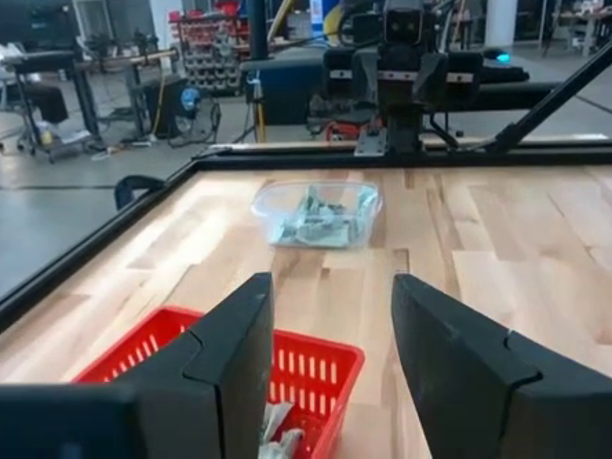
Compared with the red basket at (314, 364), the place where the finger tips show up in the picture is higher.
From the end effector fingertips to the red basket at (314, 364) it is 184 millimetres.
